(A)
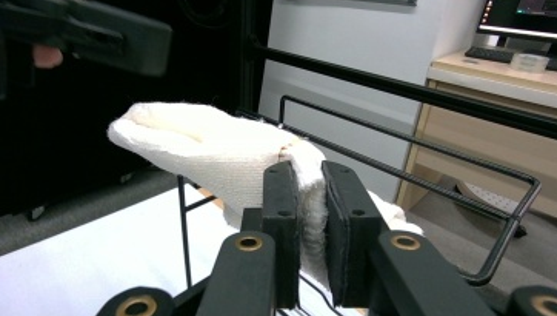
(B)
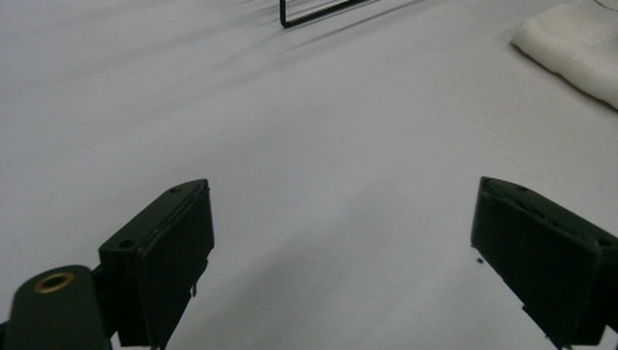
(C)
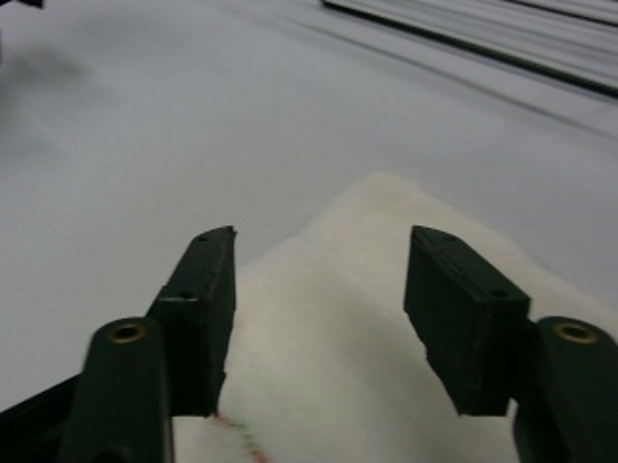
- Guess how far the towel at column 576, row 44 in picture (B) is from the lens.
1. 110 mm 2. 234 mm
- 2. 234 mm
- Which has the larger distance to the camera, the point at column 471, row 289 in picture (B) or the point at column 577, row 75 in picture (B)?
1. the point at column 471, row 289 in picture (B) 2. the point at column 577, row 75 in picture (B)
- 2. the point at column 577, row 75 in picture (B)
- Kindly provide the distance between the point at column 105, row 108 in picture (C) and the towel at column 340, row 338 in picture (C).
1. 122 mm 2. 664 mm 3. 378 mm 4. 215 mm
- 4. 215 mm
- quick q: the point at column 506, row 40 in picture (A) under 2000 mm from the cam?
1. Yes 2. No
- 1. Yes
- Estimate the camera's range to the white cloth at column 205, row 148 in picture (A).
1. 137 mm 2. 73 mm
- 1. 137 mm
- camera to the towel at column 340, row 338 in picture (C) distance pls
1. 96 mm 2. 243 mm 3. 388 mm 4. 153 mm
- 4. 153 mm
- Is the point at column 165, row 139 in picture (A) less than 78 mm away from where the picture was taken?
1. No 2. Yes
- 1. No
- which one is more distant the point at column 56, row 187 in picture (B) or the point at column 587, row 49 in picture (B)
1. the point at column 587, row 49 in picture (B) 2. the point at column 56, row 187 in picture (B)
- 1. the point at column 587, row 49 in picture (B)
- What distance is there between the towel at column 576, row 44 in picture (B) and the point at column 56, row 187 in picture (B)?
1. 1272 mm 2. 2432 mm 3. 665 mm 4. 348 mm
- 4. 348 mm
